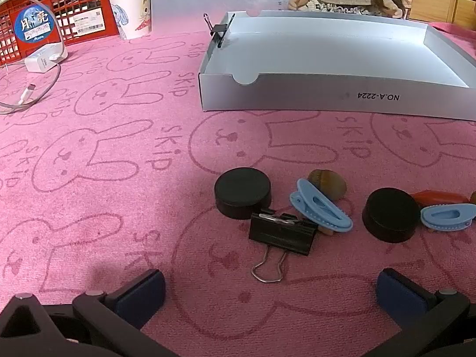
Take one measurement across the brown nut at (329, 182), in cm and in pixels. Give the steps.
Actual size: about 2.3 cm
Opposite edges: (315, 170), (344, 195)
Apparent size = sqrt((344 - 315)^2 + (195 - 170)^2) = 38 px
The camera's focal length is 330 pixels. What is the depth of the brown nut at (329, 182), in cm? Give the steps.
Depth = focal length * actual size / apparent size = 330 * 2.3 / 38 = 20.0 cm
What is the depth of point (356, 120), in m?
0.263
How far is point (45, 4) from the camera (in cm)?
42.1
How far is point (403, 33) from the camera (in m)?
0.420
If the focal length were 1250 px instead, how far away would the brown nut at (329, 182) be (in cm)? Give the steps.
Depth = focal length * actual size / apparent size = 1250 * 2.3 / 38 = 75.7 cm
